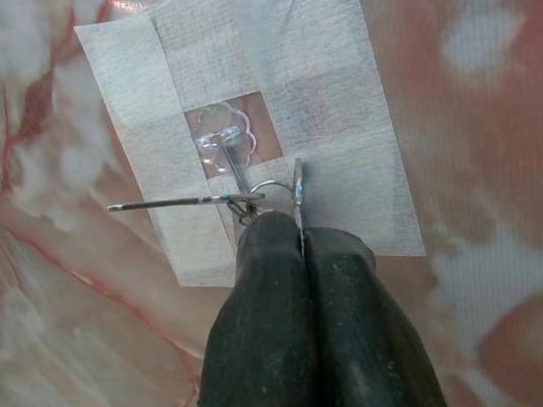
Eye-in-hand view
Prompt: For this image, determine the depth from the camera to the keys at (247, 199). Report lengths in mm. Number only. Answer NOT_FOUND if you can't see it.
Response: 144

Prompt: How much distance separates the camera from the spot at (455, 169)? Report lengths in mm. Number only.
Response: 113

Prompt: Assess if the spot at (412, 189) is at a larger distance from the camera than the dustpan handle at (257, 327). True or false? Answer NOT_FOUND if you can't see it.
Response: NOT_FOUND

